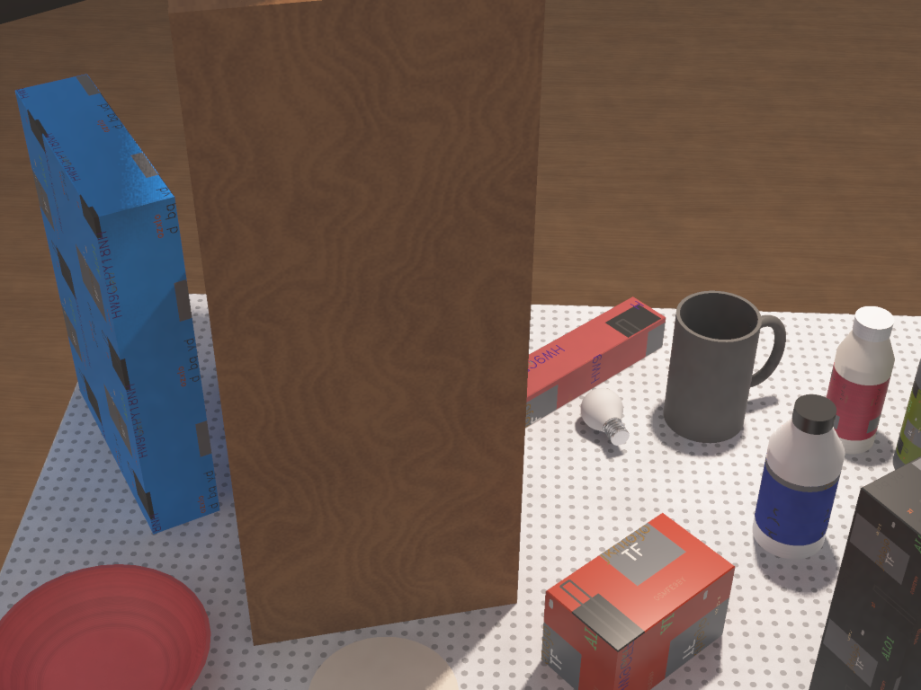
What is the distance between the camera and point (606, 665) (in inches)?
36.11

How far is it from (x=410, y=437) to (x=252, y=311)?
0.149 meters

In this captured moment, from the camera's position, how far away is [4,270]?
2.421 meters

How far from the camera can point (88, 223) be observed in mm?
918

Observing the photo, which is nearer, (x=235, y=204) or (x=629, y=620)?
(x=235, y=204)

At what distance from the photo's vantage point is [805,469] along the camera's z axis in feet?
3.301

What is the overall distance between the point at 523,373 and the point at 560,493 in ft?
0.831

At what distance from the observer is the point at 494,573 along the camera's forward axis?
100.1 cm

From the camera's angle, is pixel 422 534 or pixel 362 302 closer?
pixel 362 302

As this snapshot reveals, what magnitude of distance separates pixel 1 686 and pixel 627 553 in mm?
435

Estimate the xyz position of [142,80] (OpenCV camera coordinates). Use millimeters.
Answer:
(-681, -567, 2973)

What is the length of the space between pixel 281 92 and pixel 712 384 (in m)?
0.521

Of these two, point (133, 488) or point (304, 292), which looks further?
point (133, 488)

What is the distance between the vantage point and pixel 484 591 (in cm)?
101.0

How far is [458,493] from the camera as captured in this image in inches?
37.11

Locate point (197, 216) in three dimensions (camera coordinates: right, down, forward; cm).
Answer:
(-14.5, -7.1, 76.6)

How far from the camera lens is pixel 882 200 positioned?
2.615m
